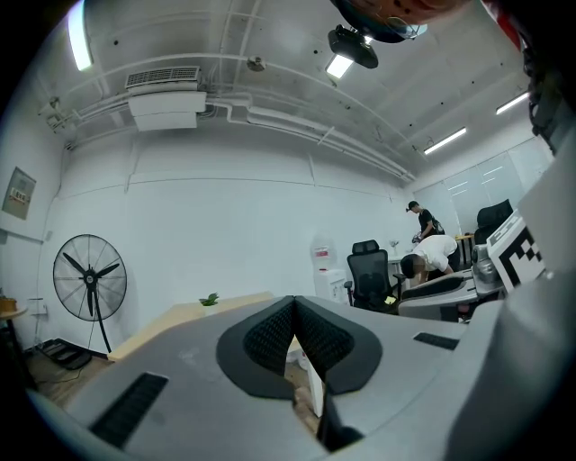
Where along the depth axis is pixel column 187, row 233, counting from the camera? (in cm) Its depth is about 118.4 cm.
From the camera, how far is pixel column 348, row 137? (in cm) 179.3 cm or so.
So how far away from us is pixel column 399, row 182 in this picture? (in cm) Roughly 388.4 cm from the viewpoint.
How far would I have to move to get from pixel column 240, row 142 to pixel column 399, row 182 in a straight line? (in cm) That's roughly 502.4 cm.
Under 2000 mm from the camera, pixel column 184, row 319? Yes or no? Yes
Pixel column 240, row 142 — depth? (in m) About 1.684 m from the camera.
